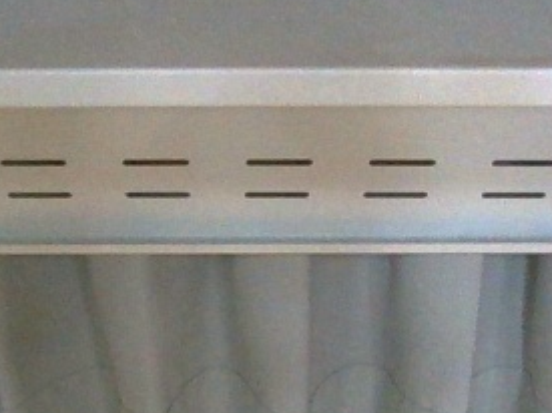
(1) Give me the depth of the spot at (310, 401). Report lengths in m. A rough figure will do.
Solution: 0.74 m
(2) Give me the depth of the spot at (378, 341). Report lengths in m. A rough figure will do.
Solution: 0.79 m
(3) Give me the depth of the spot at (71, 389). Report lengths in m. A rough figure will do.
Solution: 0.72 m
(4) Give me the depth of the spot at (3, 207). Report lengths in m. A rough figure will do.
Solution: 0.67 m
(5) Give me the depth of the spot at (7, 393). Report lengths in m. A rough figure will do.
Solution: 0.70 m
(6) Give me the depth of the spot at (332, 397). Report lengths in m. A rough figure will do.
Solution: 0.74 m
